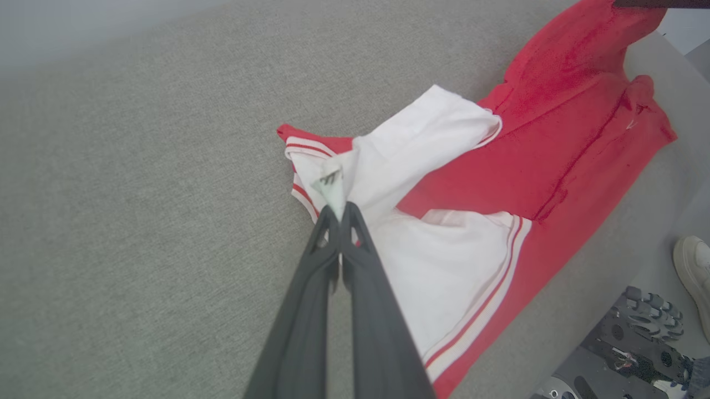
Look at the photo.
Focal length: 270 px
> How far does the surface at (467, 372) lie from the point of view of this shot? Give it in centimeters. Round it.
21cm
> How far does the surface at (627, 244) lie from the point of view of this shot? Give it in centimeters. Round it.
27cm
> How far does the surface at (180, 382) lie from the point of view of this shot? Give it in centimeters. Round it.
17cm
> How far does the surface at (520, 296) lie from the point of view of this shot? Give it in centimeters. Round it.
22cm
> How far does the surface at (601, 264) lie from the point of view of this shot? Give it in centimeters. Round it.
26cm
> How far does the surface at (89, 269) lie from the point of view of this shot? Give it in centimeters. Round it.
19cm
